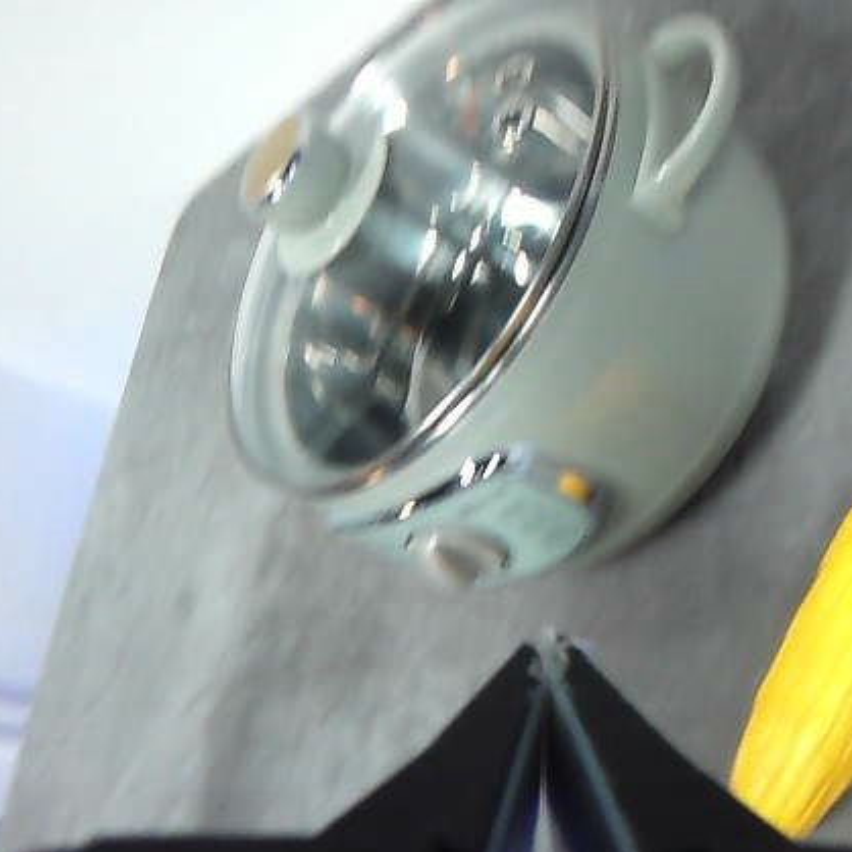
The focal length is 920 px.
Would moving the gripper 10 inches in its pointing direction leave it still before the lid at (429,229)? Yep.
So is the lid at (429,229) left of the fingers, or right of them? Left.
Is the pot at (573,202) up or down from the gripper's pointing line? Up.
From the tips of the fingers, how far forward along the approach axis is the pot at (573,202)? 20.1 centimetres.
